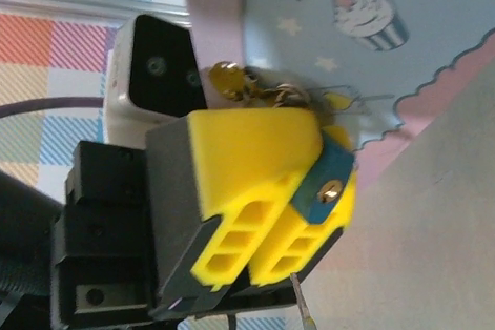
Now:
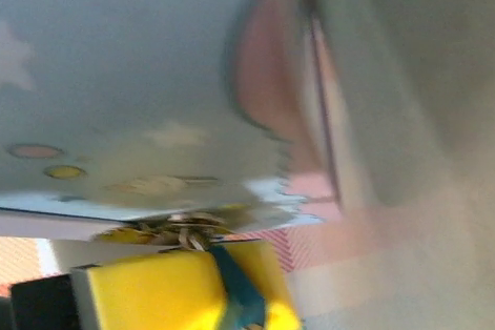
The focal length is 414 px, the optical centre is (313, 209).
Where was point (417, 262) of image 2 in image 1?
[493, 243]
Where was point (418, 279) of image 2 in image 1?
[489, 259]
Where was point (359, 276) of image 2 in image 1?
[398, 264]
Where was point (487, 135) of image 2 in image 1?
out of view
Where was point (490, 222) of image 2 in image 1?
out of view
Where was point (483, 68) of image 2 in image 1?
out of view
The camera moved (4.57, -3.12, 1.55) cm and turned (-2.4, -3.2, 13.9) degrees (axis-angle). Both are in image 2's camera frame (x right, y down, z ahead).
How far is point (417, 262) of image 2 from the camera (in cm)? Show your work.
Same point in image 1: (493, 243)
Lens distortion: small
Without the rotation = (493, 243) rotated by (2.4, 3.2, -13.9) degrees = (522, 178)
Shift in x = 522 - 417 = 105 px
Pixels from centre = 522 - 313 = 209 px
Depth = (focal length * move right - pixels from centre * move ahead) / shift = (414 * 4.57 - 209 * 1.55) / 105 = (1891.98 - 323.95) / 105 = 1568.03 / 105 = 14.9 cm
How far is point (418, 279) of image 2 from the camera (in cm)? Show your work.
Same point in image 1: (489, 259)
Lens distortion: small
Without the rotation = (489, 259) rotated by (2.4, 3.2, -13.9) degrees = (521, 195)
Shift in x = 521 - 418 = 103 px
Pixels from centre = 521 - 313 = 208 px
Depth = (focal length * move right - pixels from centre * move ahead) / shift = (414 * 4.57 - 208 * 1.55) / 103 = (1891.98 - 322.4) / 103 = 1569.58 / 103 = 15.2 cm
